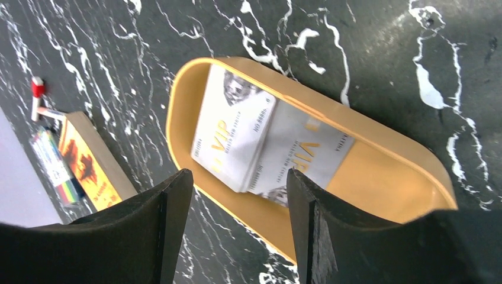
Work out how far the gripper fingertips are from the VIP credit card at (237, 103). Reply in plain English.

The VIP credit card at (237, 103) lies roughly 5.1 cm from the fingertips.

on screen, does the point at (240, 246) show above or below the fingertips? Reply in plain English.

The point at (240, 246) appears below the fingertips in the shot.

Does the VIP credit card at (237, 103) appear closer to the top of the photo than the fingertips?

Yes.

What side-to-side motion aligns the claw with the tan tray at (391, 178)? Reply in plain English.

The lateral shift required before the jaws line up with the tan tray at (391, 178) is 9.6 cm right.

